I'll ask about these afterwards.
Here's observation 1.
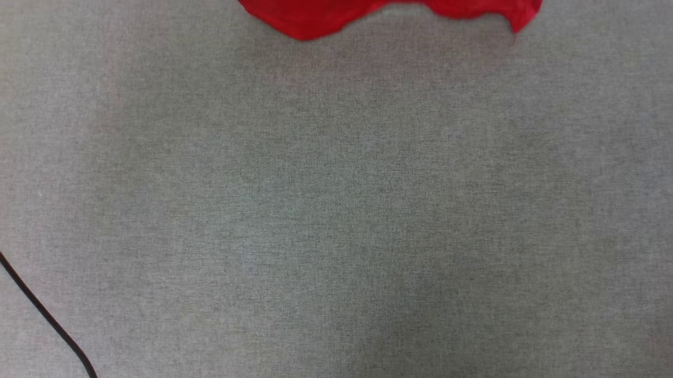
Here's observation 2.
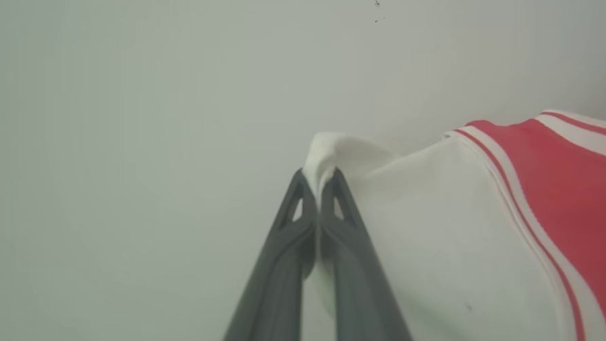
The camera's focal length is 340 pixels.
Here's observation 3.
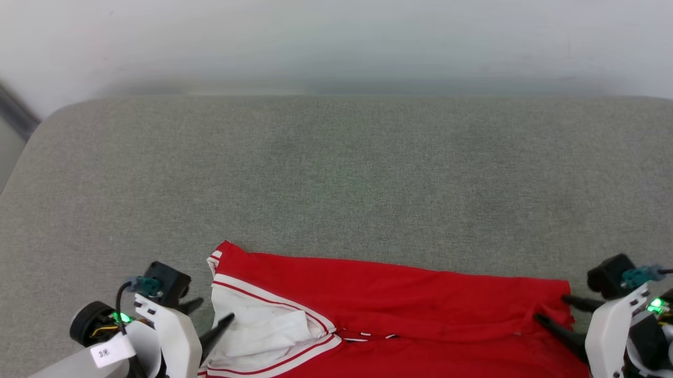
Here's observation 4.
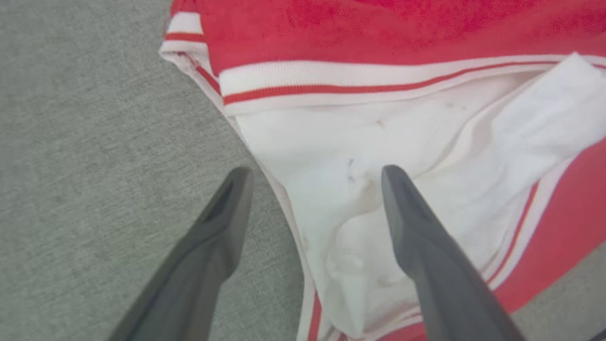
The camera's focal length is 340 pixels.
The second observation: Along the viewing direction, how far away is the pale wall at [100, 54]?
Estimated at 33.5 centimetres.
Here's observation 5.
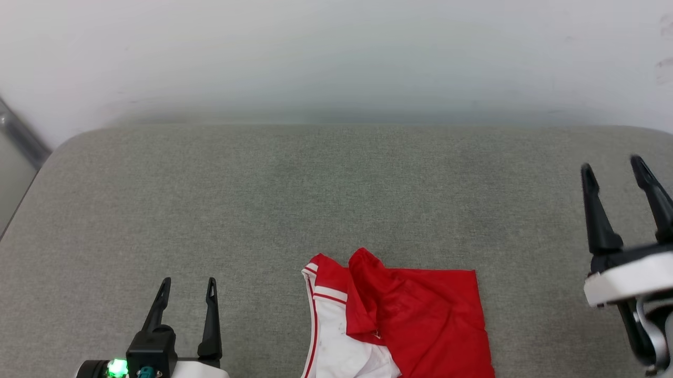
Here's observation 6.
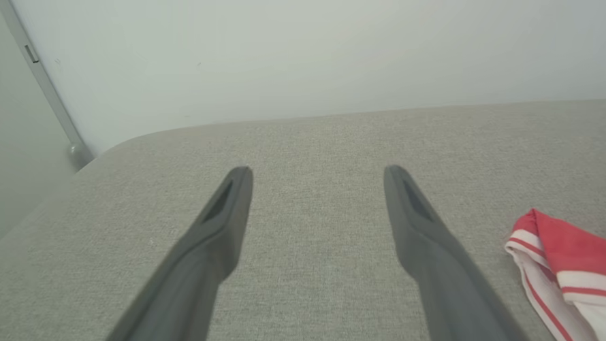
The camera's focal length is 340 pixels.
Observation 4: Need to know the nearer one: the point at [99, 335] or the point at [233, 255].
The point at [233, 255] sits closer.
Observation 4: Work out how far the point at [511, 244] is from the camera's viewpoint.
14.1 centimetres from the camera.
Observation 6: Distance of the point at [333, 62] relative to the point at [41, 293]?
54.0 centimetres or so.
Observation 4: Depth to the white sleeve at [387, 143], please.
About 13.0 centimetres from the camera.
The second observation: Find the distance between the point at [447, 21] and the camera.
Roughly 35.3 centimetres from the viewpoint.
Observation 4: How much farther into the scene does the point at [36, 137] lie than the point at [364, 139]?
The point at [36, 137] sits 2.1 centimetres further back.
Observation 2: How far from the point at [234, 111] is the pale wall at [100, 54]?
About 14.0 centimetres apart.
